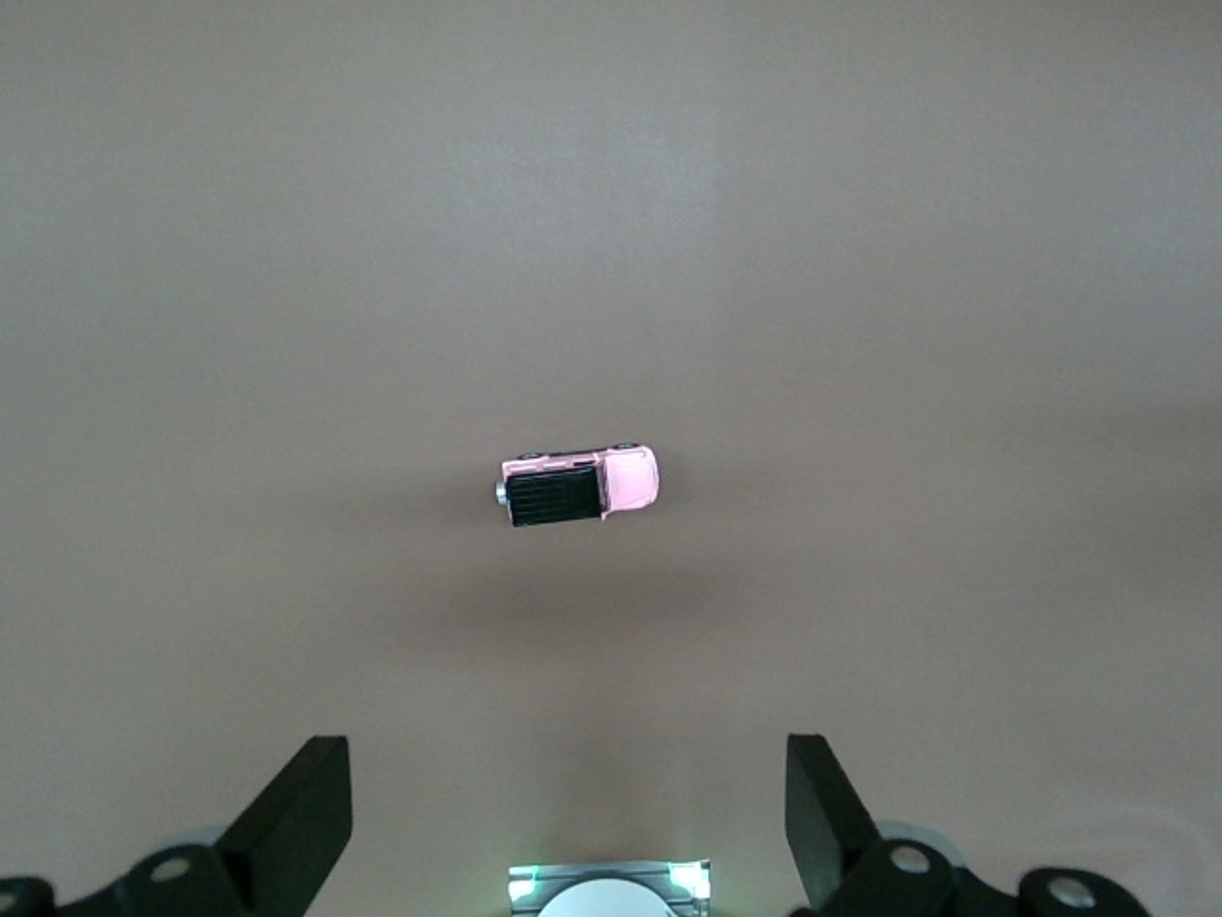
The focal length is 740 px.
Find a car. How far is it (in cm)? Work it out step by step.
Position in the image: (545, 488)
Opposite edges: (497, 493), (657, 476)
Size in pixels = √((657 − 497)² + (493 − 476)²) = 161 px
Real size ≈ 12.9 cm
Distance from the camera = focal length × real size ÷ size in pixels = 740 × 12.9 ÷ 161 = 59.3 cm
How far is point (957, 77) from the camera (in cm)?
57.5
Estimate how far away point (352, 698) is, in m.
0.660
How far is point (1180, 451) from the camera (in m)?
0.654
